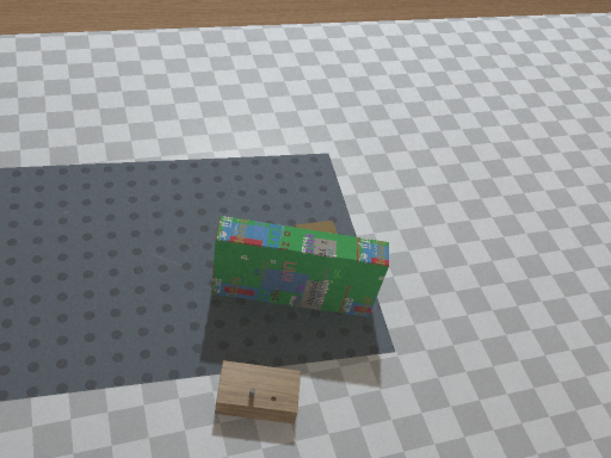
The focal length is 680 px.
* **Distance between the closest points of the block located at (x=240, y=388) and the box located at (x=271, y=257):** 8 centimeters
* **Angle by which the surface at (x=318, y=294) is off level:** 90°
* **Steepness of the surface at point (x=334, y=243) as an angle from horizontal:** 0°
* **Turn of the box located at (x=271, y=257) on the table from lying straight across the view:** 4°
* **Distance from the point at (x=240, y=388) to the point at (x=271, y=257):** 11 centimeters
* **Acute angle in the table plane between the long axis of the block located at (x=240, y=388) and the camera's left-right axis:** 4°
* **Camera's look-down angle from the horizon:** 49°
